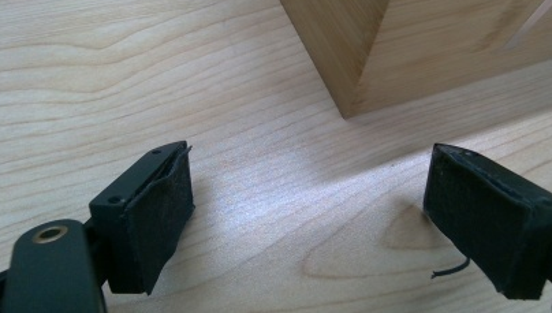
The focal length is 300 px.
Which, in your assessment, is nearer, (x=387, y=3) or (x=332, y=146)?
(x=387, y=3)

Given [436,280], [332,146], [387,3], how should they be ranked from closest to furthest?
[387,3] < [436,280] < [332,146]

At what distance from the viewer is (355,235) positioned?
0.098 m

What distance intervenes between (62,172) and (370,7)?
0.384 feet

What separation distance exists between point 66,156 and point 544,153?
0.182 meters

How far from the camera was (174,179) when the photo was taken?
0.077 m

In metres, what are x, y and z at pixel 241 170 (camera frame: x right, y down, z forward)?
(-0.013, 0.005, 0.109)

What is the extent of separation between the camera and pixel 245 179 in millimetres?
107

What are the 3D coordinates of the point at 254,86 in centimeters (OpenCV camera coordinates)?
(-0.9, -2.9, 12.5)

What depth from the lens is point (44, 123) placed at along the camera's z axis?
117 mm

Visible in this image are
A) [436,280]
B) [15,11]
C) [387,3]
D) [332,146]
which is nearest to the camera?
[387,3]

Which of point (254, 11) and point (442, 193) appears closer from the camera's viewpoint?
point (442, 193)

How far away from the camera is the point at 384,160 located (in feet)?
0.363

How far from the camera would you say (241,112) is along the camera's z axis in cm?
12.0

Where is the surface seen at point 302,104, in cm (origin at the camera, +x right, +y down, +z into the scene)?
(1.1, -2.1, 12.2)

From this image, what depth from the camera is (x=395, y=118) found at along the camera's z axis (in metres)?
0.119

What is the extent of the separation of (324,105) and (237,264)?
0.227ft

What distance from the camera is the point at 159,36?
0.453ft

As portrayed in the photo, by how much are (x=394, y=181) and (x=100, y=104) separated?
0.119 m

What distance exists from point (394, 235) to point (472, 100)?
0.230 ft

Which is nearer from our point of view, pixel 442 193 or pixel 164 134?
pixel 442 193

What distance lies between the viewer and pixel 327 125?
4.61 inches

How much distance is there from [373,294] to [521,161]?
3.04 inches
